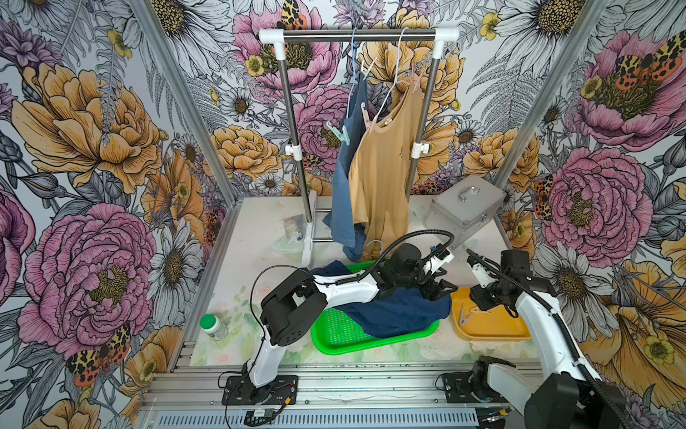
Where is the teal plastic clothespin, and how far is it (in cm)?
(343, 136), 63.0 cm
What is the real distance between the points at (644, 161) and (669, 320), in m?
0.35
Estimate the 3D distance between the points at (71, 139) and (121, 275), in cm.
32.3
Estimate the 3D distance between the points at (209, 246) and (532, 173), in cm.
127.4
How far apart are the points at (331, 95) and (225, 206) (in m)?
0.69
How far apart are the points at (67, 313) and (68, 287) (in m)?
0.05
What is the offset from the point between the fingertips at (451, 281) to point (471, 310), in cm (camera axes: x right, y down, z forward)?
10.2, 11.9, 9.9
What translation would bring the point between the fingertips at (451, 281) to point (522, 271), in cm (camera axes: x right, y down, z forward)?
11.3, -5.6, -14.8
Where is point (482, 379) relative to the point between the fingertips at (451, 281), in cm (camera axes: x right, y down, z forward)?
3.2, 21.7, -12.0
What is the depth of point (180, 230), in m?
0.90
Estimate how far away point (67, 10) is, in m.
0.54
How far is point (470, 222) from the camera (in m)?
0.96
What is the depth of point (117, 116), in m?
0.66
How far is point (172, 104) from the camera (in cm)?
86.5
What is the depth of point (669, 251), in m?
0.58
